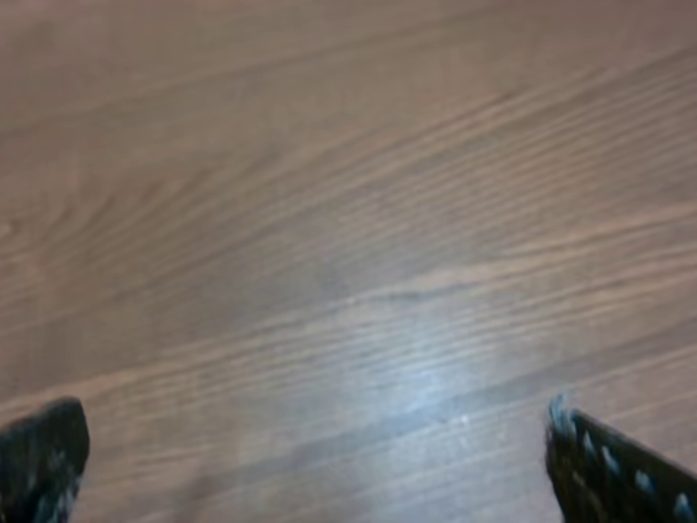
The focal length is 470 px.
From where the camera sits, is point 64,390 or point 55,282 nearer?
point 64,390

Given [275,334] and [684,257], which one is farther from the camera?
[684,257]

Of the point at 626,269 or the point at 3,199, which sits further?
the point at 3,199

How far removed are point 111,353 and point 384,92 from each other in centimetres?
25.8

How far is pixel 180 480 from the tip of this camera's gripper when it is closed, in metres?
0.17

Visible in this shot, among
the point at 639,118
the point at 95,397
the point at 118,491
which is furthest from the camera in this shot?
the point at 639,118

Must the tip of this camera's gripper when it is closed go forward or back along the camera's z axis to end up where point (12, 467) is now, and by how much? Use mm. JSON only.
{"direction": "back", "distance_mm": 25}

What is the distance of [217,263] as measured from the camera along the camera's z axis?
288 mm

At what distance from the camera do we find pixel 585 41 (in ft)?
1.24

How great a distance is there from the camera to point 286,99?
0.35 meters

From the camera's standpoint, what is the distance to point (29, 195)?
31.3 cm

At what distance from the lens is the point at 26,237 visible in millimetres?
298

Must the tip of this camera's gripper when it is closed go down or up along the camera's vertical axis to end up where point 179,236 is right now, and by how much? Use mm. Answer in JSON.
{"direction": "up", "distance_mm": 50}

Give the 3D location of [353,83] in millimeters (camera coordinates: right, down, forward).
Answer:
(3, -135, 359)

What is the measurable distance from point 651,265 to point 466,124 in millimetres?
147

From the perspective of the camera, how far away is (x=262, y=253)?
0.956 ft

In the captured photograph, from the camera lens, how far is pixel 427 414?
247 mm

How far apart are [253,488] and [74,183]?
0.24 meters

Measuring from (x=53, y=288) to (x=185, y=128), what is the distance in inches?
5.62

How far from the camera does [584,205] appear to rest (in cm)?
30.6

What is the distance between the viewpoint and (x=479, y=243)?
0.29m

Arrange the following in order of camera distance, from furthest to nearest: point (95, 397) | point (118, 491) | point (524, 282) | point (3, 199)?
point (3, 199) > point (524, 282) > point (95, 397) > point (118, 491)

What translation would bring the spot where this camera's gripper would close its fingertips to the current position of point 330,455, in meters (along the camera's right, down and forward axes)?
(-0.004, 0.064, 0.143)

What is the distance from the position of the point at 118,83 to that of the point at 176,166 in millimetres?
104

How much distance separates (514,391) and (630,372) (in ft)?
0.21

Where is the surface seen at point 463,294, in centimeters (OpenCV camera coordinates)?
(6.7, 1.9, 27.8)

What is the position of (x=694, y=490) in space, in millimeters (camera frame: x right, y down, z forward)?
(47, 31, 66)
